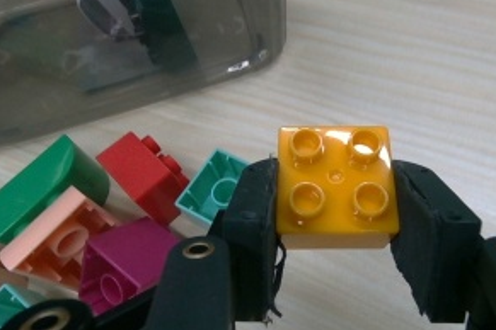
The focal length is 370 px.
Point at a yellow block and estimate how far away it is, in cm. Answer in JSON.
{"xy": [336, 211], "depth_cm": 9.4}
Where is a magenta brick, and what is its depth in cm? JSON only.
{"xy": [126, 252], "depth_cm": 14.2}
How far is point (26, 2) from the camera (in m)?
0.261
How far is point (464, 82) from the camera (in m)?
0.208
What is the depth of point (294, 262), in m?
0.164
